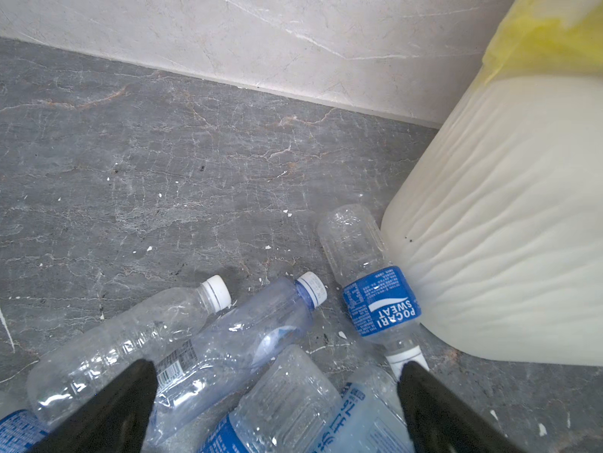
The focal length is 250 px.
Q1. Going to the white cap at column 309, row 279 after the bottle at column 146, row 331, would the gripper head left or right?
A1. Right

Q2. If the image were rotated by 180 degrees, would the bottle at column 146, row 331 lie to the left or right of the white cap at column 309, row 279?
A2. Right

